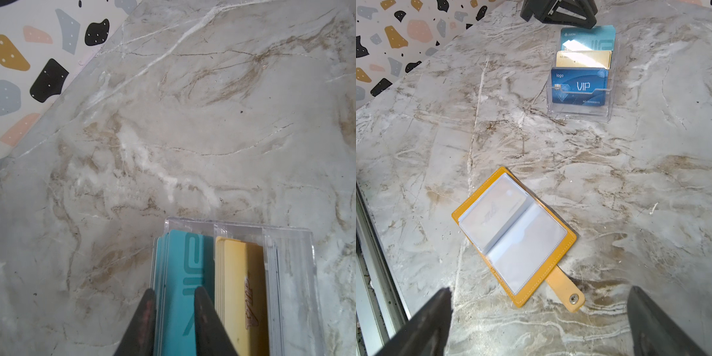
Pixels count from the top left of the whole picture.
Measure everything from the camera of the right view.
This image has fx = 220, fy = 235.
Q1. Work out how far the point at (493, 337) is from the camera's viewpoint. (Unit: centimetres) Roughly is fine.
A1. Its depth is about 25 cm.

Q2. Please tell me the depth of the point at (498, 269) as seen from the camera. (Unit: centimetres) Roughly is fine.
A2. About 28 cm from the camera.

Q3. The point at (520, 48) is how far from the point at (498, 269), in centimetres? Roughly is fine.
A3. approx 44 cm

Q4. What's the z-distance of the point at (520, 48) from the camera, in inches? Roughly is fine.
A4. Close to 19 in.

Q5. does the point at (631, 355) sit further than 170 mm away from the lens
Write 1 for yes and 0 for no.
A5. 1

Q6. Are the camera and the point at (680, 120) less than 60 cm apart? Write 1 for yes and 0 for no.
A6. 1

